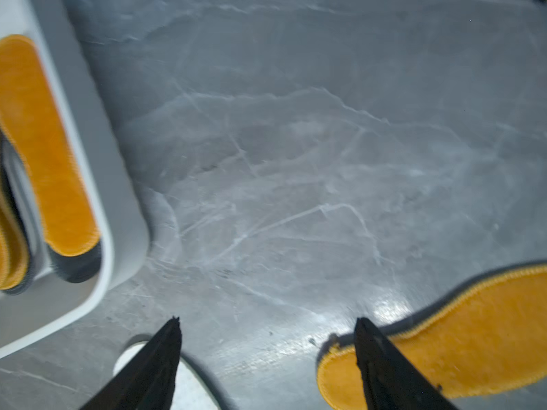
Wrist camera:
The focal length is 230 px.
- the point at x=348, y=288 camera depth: 0.221 metres
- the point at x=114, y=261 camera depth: 0.174 metres
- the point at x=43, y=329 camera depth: 0.182 metres
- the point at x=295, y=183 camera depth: 0.225 metres
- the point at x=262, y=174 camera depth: 0.228 metres
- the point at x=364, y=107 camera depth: 0.216 metres
